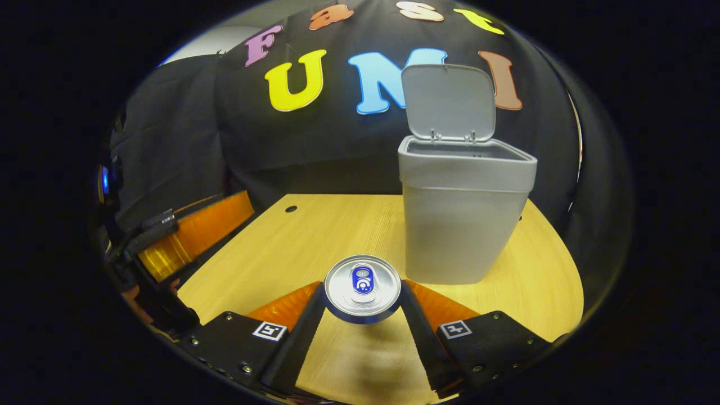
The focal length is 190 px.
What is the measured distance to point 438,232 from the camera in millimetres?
216

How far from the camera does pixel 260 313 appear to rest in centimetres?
7.9

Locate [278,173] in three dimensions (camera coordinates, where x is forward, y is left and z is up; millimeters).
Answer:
(736, 375, 175)

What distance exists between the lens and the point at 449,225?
0.203m

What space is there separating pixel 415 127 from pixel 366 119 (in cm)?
28.4

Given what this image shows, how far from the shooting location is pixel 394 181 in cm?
65.1

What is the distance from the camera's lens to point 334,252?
0.492 m

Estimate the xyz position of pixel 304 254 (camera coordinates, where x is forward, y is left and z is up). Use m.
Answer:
(0.492, 0.168, -0.157)

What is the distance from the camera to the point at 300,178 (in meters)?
0.731

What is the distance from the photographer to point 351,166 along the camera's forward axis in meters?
0.651

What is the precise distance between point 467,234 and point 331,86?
2.093 feet

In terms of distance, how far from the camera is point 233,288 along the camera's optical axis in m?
0.365

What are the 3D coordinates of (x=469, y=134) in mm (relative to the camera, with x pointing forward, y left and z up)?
(277, -211, 163)

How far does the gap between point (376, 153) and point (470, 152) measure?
0.356m

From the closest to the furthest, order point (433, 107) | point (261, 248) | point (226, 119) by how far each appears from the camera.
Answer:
1. point (433, 107)
2. point (261, 248)
3. point (226, 119)

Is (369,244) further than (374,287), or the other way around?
(369,244)

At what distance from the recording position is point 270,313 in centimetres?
8.2

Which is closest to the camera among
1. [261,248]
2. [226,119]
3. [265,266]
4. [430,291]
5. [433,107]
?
[430,291]

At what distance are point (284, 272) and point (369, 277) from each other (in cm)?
39.4

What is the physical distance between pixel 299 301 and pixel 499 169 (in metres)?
0.227

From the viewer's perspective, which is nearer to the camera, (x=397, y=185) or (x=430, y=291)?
(x=430, y=291)

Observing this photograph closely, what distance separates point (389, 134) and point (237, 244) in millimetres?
713

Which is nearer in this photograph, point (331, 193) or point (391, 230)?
point (391, 230)
